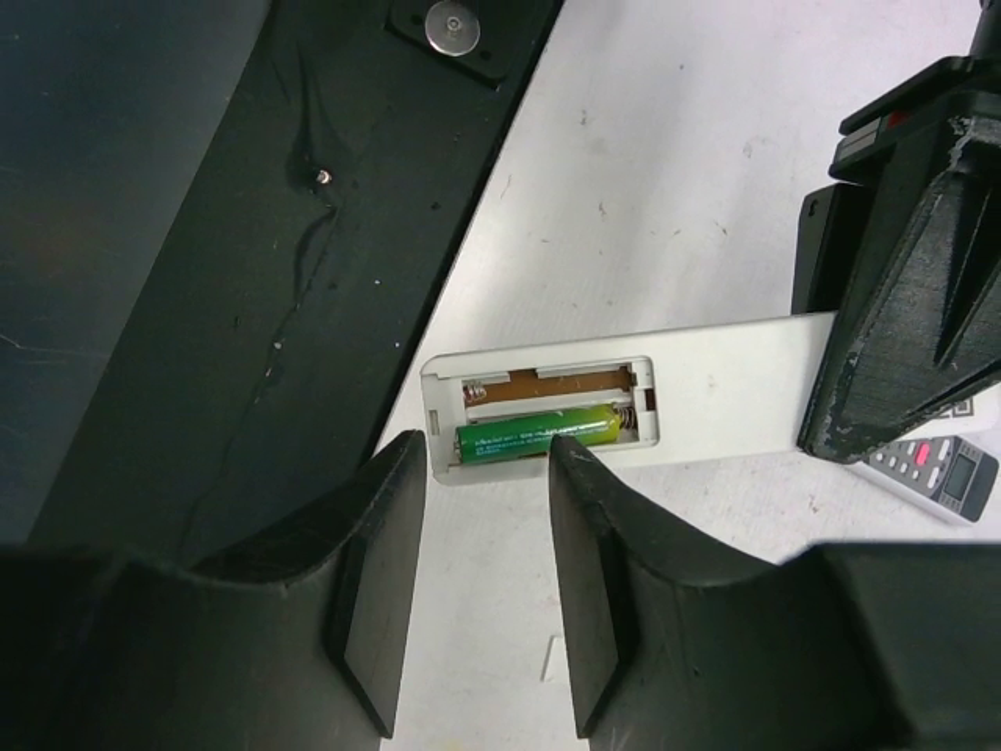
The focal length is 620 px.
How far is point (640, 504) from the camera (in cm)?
9.9
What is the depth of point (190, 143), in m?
0.307
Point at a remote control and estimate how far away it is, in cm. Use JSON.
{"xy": [943, 476], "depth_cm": 38.6}
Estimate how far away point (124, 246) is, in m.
0.301
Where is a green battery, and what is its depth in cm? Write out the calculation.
Location: (520, 437)
Opposite edges: (456, 447), (620, 421)
Size in the image = sqrt((620 - 456)**2 + (447 - 421)**2) = 166 px
True size ~ 4.3 cm
Distance = focal length * true size / size in the image = 620 * 4.3 / 166 = 16.1 cm
